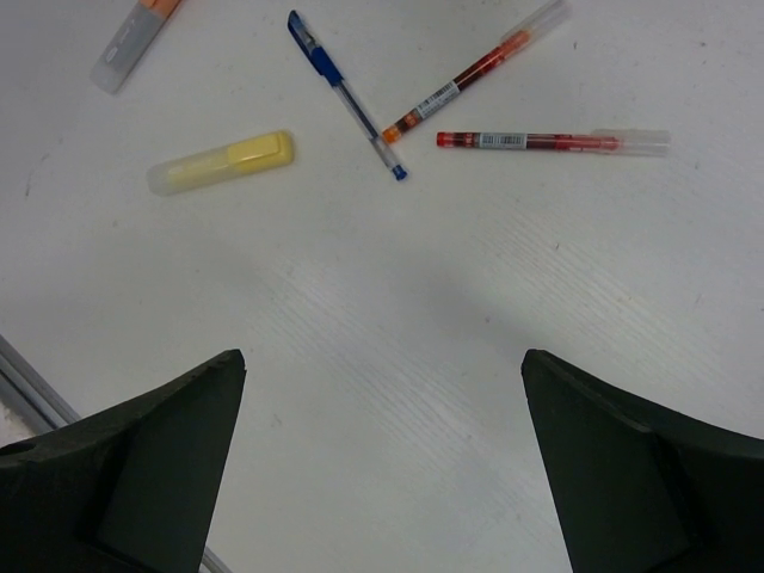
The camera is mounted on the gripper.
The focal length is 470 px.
<question>Where's the red pen at pixel [550, 142] relative to the claw, left or right?</question>
<answer>right</answer>
<question>Sideways, where's the orange highlighter at pixel [131, 43] compared to the fingertips?</question>
<answer>left 8.0 in</answer>
<question>Please find the distance between the blue pen at pixel [346, 96] and the gripper's fingertips.</question>
<answer>9.5 in</answer>
<question>To get my fingers lined up with the yellow highlighter at pixel [221, 160], which way and how far do I move sideways?</question>
<answer>left 4.7 in</answer>
<question>Give the along-axis distance from the fingertip plane to the orange-red pen at pixel [472, 72].</question>
<answer>9.0 in</answer>
